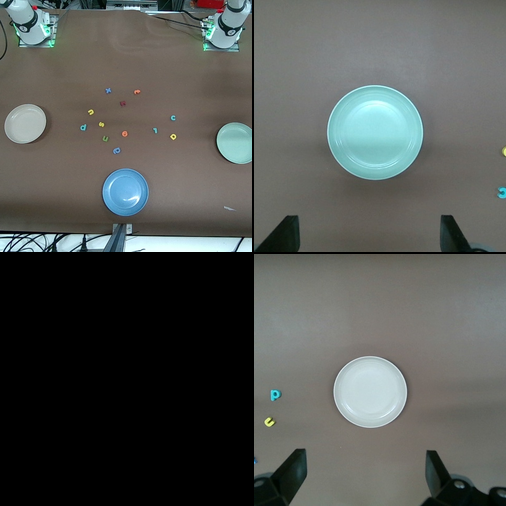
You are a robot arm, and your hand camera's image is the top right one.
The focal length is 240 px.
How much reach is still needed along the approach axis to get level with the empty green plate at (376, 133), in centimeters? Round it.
roughly 35 centimeters
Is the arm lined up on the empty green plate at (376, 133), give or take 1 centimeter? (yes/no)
no
